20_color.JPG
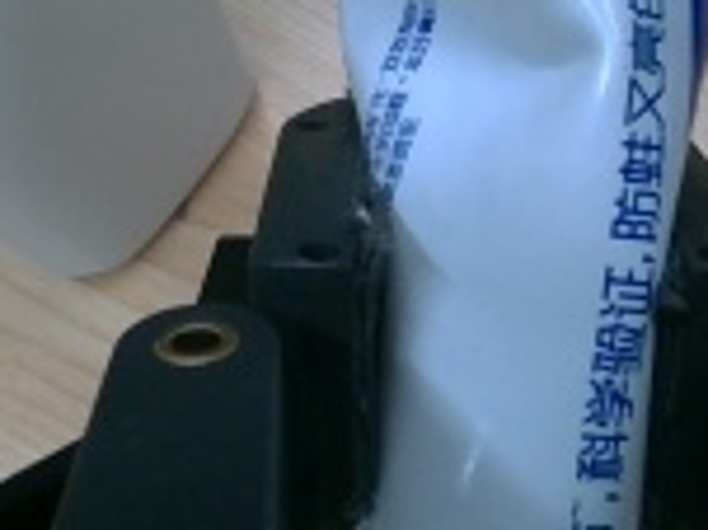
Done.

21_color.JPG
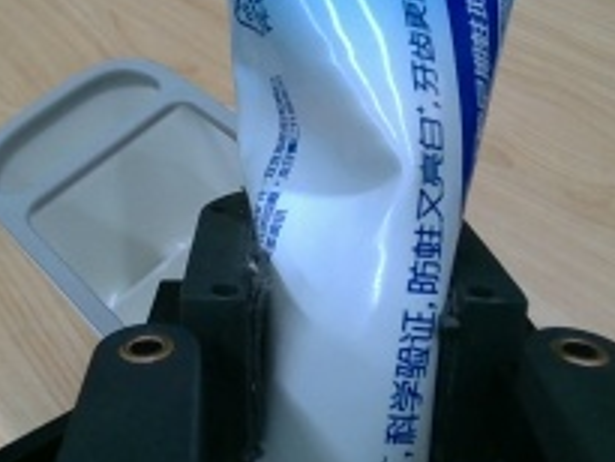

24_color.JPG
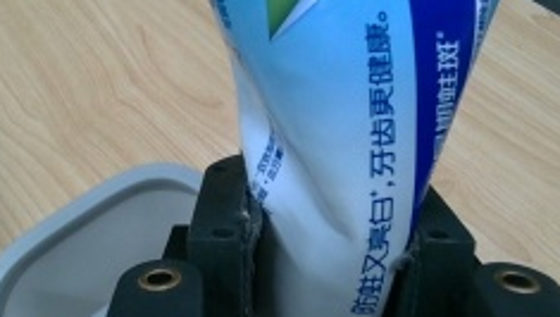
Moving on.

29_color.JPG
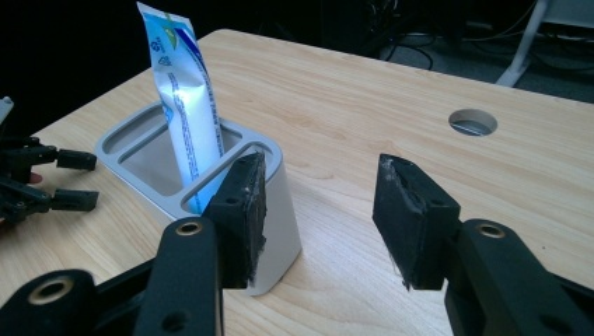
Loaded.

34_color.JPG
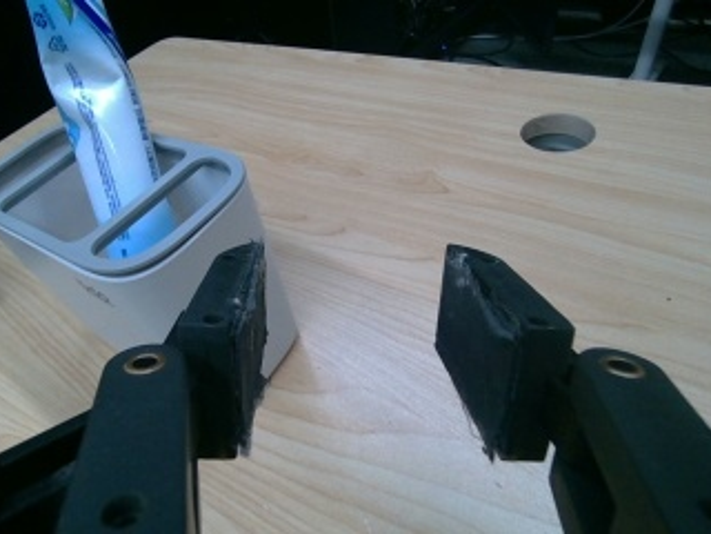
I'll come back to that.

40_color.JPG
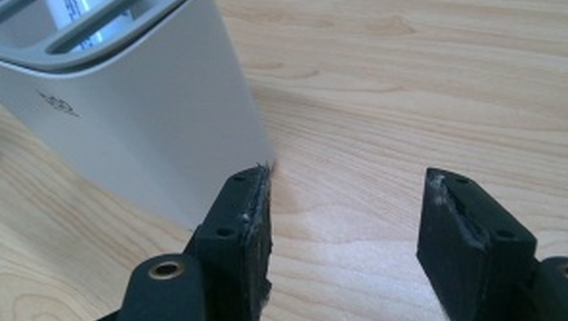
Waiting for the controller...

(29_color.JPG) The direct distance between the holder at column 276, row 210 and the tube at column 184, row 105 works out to 3.8in.
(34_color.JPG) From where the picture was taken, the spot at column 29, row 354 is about 11.6in away.
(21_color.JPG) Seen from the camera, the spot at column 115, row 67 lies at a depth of 9.0in.
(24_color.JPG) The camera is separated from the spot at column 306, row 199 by 3.0in.
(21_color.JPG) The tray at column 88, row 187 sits 8.5in from the camera.
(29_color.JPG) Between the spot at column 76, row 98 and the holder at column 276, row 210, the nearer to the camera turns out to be the holder at column 276, row 210.
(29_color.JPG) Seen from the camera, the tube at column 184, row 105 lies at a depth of 8.2in.
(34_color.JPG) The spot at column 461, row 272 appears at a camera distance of 3.8in.
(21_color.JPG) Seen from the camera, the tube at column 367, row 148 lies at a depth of 3.0in.
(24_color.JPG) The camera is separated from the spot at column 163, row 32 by 14.1in.
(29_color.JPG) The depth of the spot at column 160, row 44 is 7.5in.
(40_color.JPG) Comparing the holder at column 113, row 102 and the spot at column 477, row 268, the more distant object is the holder at column 113, row 102.
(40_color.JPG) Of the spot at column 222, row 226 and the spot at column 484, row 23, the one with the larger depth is the spot at column 484, row 23.
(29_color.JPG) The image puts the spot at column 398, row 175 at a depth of 3.5in.
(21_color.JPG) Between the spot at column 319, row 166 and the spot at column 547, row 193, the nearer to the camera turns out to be the spot at column 319, row 166.
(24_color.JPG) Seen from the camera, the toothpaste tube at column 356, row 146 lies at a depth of 2.8in.
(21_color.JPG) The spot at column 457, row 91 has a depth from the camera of 3.0in.
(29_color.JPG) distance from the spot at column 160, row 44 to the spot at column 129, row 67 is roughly 28.9in
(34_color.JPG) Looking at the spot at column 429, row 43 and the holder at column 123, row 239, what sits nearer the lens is the holder at column 123, row 239.
